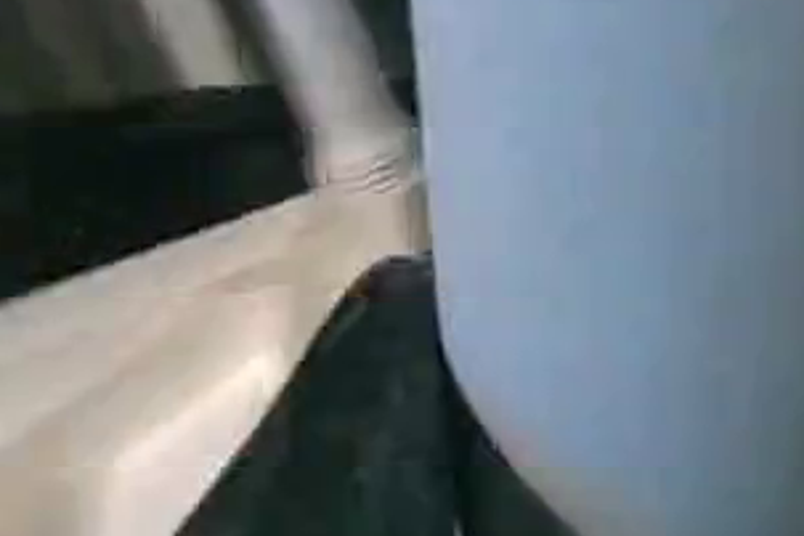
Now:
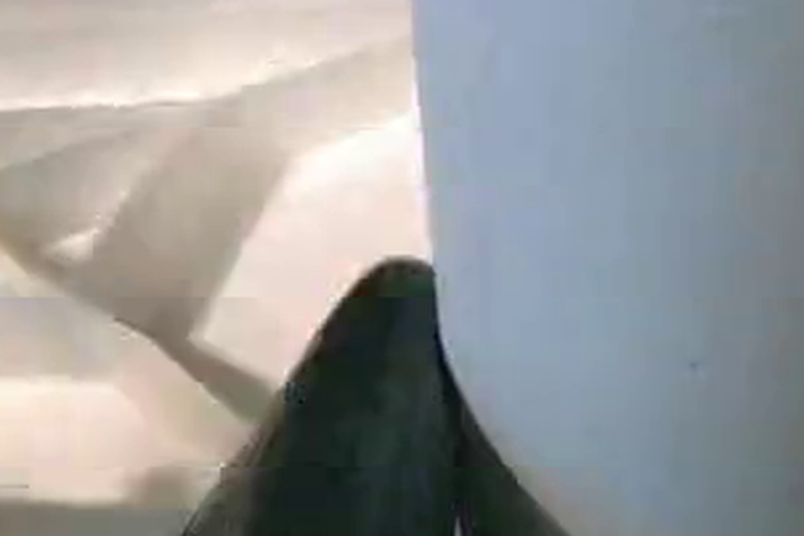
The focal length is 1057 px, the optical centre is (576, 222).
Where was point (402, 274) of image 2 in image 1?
on the gripper
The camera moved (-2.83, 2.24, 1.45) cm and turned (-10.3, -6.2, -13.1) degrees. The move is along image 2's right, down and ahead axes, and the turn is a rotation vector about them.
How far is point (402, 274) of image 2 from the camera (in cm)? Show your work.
Match in image 1: it moves with the camera, so can't triangulate
Depth by eye ≈ 7.9 cm
